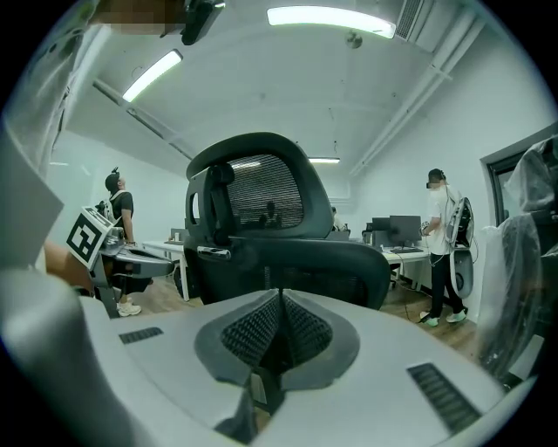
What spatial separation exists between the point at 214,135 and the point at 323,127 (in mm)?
2922

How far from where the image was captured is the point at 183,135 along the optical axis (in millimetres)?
2682

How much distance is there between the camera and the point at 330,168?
14.543 feet

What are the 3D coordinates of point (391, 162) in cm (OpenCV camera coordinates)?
(245.3, -133.6, 223.5)

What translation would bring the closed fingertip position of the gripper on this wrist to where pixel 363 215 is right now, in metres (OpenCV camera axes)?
(2.556, -0.310, 3.565)

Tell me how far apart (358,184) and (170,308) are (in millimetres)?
5476

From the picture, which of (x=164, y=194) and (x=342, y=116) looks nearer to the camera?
(x=342, y=116)

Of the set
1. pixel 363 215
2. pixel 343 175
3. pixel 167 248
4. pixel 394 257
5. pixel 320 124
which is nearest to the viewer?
pixel 394 257

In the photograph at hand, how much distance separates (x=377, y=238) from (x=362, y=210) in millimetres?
2481

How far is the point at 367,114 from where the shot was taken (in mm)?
2072

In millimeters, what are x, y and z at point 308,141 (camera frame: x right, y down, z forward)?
(789, -2318, 3353)

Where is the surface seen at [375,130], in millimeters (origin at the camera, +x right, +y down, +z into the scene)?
(2376, -2329, 2465)

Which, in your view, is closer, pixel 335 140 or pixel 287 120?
pixel 287 120

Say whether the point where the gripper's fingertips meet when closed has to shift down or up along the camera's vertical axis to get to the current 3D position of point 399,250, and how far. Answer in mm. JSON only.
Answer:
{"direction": "down", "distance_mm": 274}

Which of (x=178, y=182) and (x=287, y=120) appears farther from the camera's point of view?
(x=178, y=182)

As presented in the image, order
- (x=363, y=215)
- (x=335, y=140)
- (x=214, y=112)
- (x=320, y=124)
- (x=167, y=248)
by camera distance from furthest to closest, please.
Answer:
(x=363, y=215)
(x=335, y=140)
(x=320, y=124)
(x=214, y=112)
(x=167, y=248)

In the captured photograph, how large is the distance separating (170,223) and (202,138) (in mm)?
2591

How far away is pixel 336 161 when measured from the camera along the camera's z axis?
10.553ft

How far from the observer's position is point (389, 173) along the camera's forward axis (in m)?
2.370

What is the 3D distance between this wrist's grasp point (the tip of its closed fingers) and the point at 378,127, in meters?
4.042

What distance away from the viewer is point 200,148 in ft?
11.511

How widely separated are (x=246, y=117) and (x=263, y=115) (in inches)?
16.09

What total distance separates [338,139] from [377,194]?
1.800 meters

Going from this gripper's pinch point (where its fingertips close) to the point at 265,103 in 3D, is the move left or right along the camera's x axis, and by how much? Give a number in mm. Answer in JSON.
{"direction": "left", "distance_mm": 294}

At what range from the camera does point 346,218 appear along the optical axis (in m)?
4.398

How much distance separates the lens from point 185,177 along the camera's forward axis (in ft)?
11.939

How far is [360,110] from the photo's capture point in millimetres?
2017
